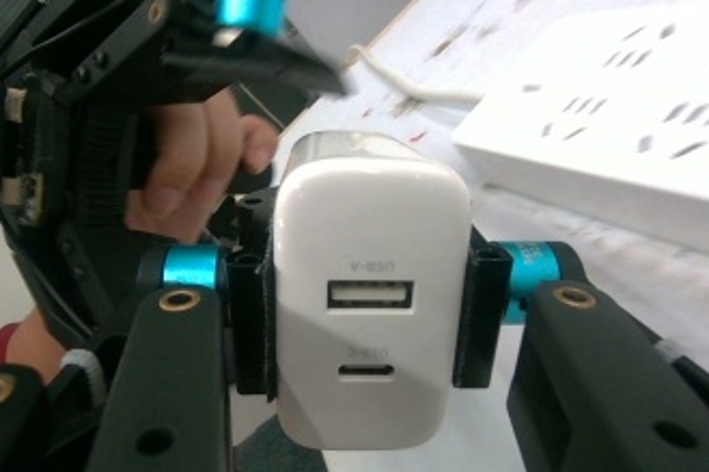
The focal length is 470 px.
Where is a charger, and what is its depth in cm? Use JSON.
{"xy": [373, 283], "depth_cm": 8.6}
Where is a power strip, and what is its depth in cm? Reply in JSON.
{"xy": [651, 130], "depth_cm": 15.9}
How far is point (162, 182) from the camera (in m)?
0.17
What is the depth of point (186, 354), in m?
0.06
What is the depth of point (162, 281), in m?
0.09
